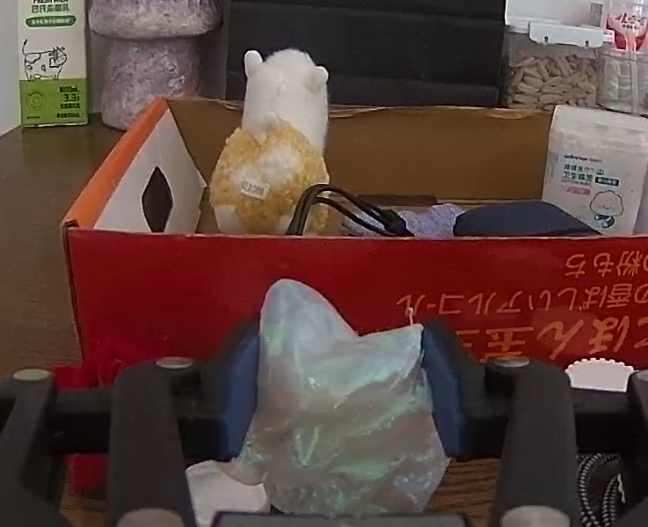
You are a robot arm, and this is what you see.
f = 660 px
**Question:** Find the distance between the white-and-yellow plush alpaca at (276, 156) and the camera. [mm] No need to be exact. Leave out the unit.
**Answer:** 300

**Question:** How distant is the white-and-yellow plush alpaca at (276, 156) from the white packet at (597, 169), in mm? No need to be exact. Leave out the unit.
**Answer:** 200

**Question:** does the crumpled iridescent plastic bag at (342, 428) exceed 300 millimeters in distance from the camera
**Answer:** No

